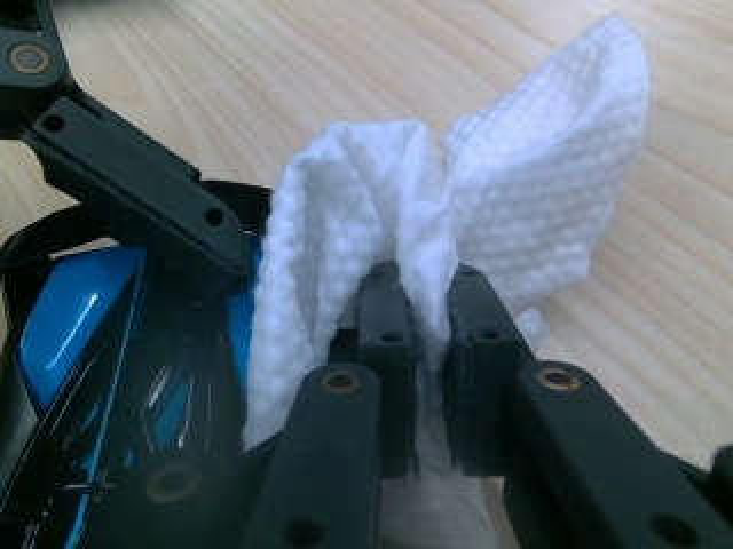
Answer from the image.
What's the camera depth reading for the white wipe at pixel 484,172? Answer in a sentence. Seen from the camera, the white wipe at pixel 484,172 lies at a depth of 8.9 cm.
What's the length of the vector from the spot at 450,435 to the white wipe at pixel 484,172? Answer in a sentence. Measured in 3D, the distance from the spot at 450,435 to the white wipe at pixel 484,172 is 4.6 cm.
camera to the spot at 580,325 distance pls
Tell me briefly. The spot at 580,325 is at a depth of 11.2 cm.
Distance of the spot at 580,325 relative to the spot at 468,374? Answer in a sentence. A string stretched from the spot at 468,374 to the spot at 580,325 would measure 5.8 cm.
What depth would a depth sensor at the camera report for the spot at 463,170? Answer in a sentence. Relative to the camera, the spot at 463,170 sits at a depth of 9.2 cm.
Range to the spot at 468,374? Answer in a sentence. The distance from the camera to the spot at 468,374 comes out to 6.6 cm.
